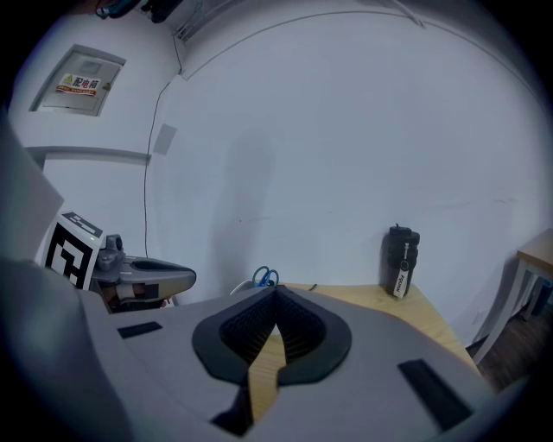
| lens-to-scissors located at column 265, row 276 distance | 0.33 m. |
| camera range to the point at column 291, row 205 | 0.41 m. |
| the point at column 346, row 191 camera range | 0.35 m. |
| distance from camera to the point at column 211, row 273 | 0.60 m. |
